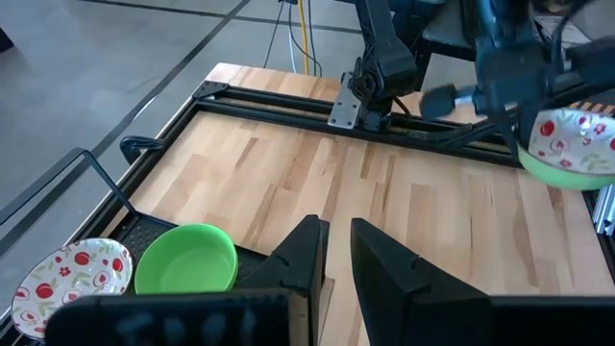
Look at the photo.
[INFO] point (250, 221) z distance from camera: 484 millimetres.
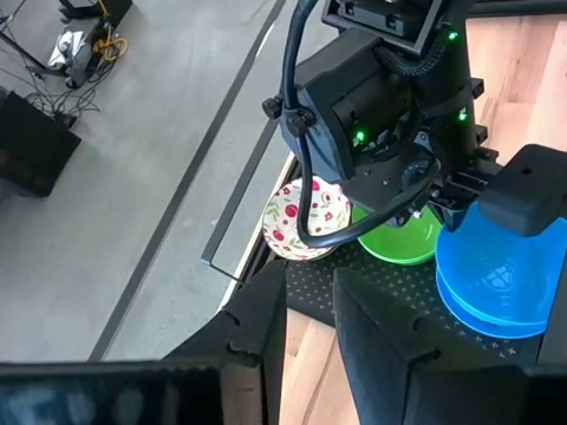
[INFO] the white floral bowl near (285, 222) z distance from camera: 537 millimetres.
